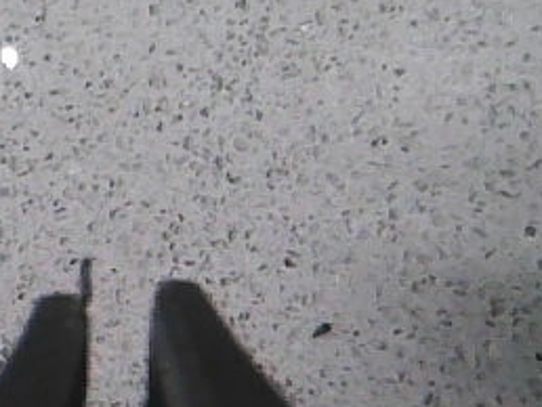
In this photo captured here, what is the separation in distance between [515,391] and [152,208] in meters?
0.094

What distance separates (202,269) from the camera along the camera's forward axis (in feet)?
0.850

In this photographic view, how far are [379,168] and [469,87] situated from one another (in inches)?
1.17

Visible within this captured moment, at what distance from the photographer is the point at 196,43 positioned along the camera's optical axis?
27.3 centimetres

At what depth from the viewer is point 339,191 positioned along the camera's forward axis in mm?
258

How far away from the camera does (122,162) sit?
0.269 m

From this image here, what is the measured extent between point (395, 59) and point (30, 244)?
4.15 inches

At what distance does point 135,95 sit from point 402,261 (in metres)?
0.081

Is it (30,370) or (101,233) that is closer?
(30,370)

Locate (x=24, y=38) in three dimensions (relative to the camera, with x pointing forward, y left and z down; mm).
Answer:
(282, 69, -46)

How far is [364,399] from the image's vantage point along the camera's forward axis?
0.247m

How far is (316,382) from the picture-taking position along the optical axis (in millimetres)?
249

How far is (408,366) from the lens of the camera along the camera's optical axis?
0.247 m

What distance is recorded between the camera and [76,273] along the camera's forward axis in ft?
0.866

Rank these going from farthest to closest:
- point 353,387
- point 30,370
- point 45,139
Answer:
point 45,139 > point 353,387 > point 30,370

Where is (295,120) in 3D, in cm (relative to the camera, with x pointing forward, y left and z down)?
(26.4, -0.6, -2.1)

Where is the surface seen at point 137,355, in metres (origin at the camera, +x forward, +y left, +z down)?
(0.257, 0.033, 0.037)

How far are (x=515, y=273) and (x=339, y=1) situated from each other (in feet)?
0.263

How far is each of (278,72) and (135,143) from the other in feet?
0.137

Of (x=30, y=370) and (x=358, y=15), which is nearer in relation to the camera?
(x=30, y=370)

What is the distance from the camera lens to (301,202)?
259 millimetres

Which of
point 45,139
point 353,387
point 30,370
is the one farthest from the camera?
point 45,139
